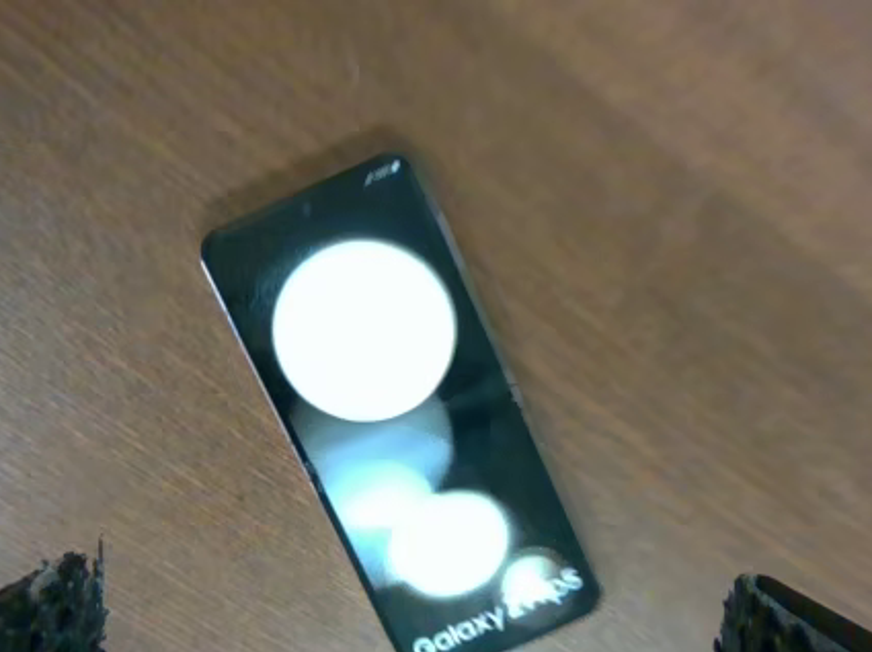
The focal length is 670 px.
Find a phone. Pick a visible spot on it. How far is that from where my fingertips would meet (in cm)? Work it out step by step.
Where the fingertips would meet: at (418, 606), depth ≈ 9.5 cm
Phone: at (335, 273), depth ≈ 20.4 cm
Forward = object depth - fingertip depth = 20.4 - 9.5 = 10.9 cm
Right of the fingertips ≈ -2.7 cm
Down from the fingertips ≈ -6.3 cm
Straight-line distance = √(forward² + right² + down²) = √(10.9² + (-2.7)² + (-6.3)²) = 12.9 cm
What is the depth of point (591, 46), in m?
0.21
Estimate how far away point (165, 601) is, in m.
0.22
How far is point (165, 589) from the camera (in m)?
0.22
